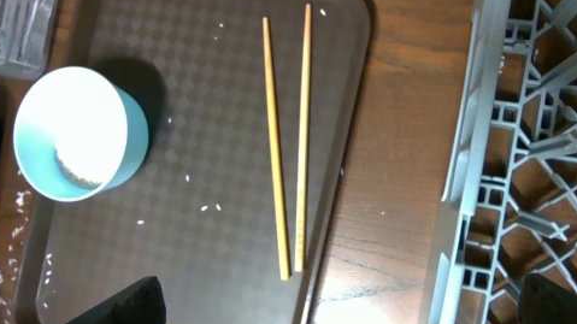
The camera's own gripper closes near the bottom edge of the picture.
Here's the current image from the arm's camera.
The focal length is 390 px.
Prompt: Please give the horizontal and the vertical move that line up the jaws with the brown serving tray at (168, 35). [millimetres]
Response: left by 175 and up by 29

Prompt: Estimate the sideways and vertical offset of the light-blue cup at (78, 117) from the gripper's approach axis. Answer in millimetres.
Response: left by 262 and down by 43

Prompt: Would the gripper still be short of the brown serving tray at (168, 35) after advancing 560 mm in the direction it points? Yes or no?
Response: No.

